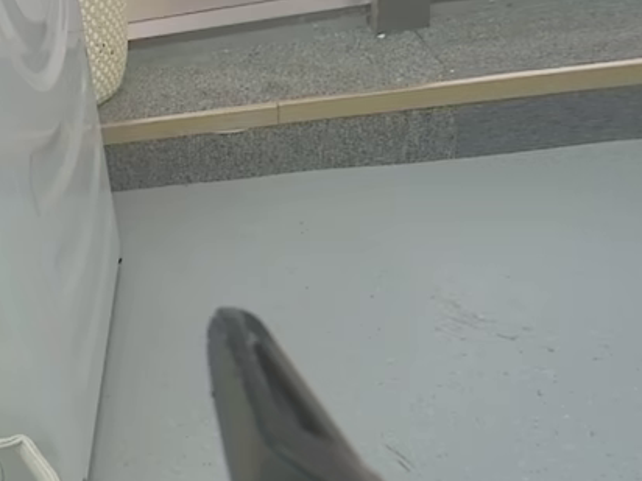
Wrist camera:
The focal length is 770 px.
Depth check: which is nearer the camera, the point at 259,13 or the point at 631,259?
the point at 631,259

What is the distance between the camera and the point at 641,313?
~97 cm

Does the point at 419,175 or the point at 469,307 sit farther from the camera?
the point at 419,175

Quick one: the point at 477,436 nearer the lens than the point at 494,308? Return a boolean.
true

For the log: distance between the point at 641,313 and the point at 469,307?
~17 cm

